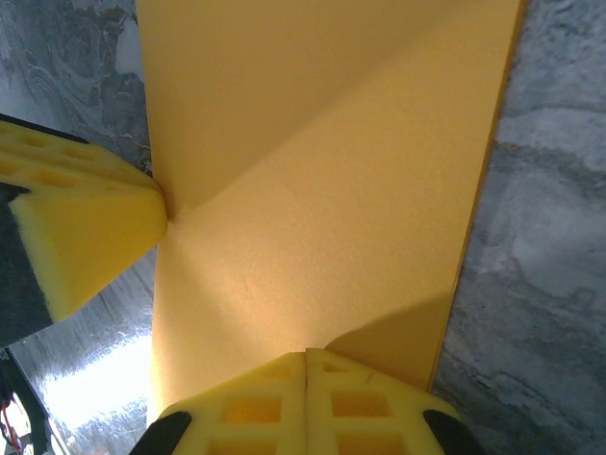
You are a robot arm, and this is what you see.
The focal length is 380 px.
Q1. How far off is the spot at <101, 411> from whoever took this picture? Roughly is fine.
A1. 0.21 m.

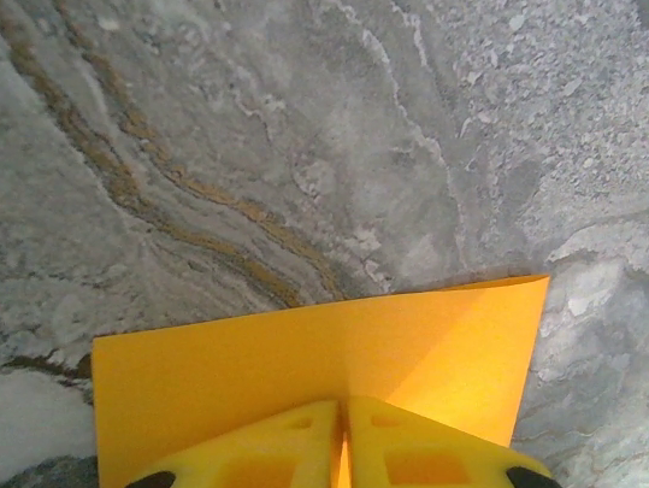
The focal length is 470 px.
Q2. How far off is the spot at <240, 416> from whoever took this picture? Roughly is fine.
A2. 0.08 m.

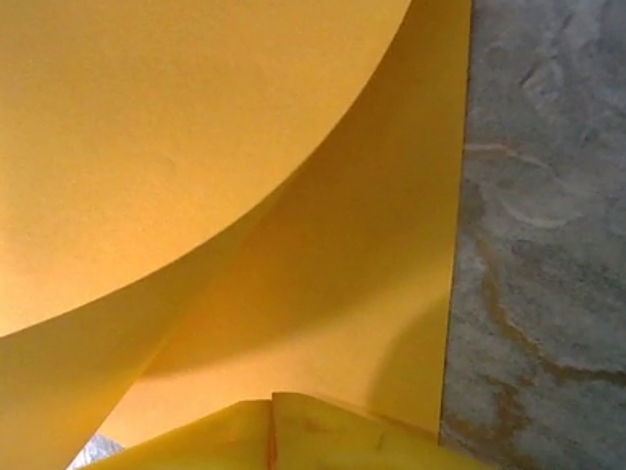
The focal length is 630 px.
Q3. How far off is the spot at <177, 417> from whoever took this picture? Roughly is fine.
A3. 0.11 m.

